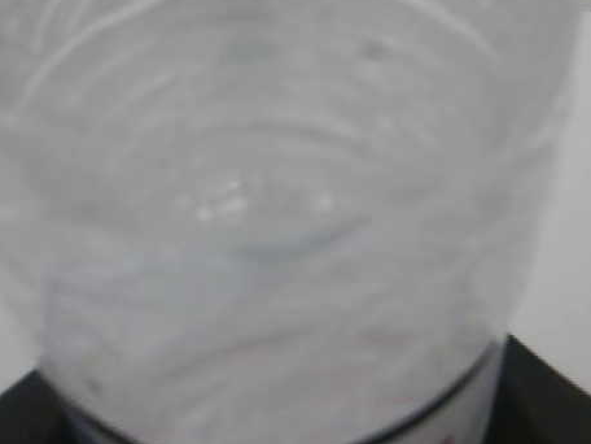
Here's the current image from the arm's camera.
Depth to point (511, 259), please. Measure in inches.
9.5 in
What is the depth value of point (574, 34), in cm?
35.8 cm
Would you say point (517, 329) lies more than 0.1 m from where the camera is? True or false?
True
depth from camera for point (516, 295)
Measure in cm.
23.7 cm
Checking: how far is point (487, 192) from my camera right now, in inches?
10.4 in
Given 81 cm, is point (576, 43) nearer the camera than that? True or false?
True
